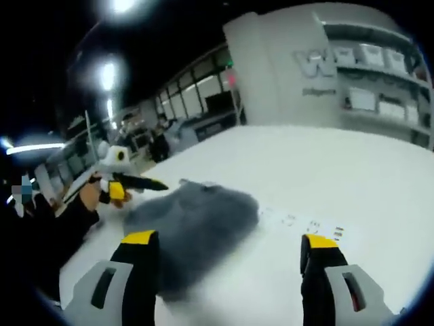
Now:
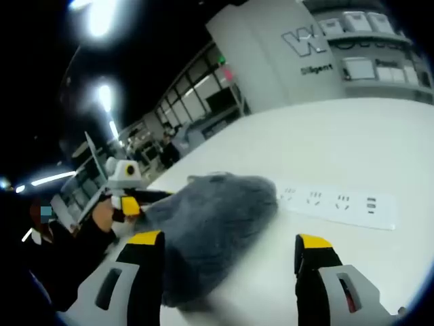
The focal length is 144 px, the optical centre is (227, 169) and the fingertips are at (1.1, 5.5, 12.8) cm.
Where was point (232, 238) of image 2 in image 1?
[217, 244]
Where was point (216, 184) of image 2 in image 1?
[207, 193]
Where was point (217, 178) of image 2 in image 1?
[208, 188]
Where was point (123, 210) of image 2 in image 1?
[110, 194]
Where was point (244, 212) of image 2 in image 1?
[229, 224]
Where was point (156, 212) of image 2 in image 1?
[147, 209]
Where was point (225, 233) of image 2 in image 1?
[211, 239]
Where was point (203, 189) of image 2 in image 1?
[194, 196]
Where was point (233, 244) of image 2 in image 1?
[217, 250]
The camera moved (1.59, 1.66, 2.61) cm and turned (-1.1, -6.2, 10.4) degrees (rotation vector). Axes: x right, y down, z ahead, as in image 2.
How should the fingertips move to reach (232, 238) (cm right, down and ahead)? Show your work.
Match in image 1: (217, 244)
Lens distortion: small
Corrected for the turn = (217, 244) rotated by (1.1, 6.2, -10.4) degrees = (246, 240)
Shift in x = 246 - 232 = 14 px
Pixels from centre = 246 - 227 = 19 px
Depth = (focal length * move right - pixels from centre * move ahead) / shift = (144 * 1.59 - 19 * 2.61) / 14 = (228.96 - 49.59) / 14 = 179.37 / 14 = 12.8 cm
Right of the camera: about 0.5 cm
Down from the camera: about 6.6 cm
Offset = (right, down, depth) - fingertips = (0.5, 6.6, 12.8) - (1.1, 5.5, 12.8) = (-0.6, 1.1, 0.0) cm
Between the fingers? maybe
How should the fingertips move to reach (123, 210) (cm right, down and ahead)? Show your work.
Match in image 1: (110, 194)
Lens distortion: too large to triangulate
Depth by eye: about 20.8 cm
Right of the camera: about -19.2 cm
Down from the camera: about 7.7 cm
Offset = (right, down, depth) - fingertips = (-19.2, 7.7, 20.8) - (1.1, 5.5, 12.8) = (-20.3, 2.2, 8.0) cm
Between the fingers? no
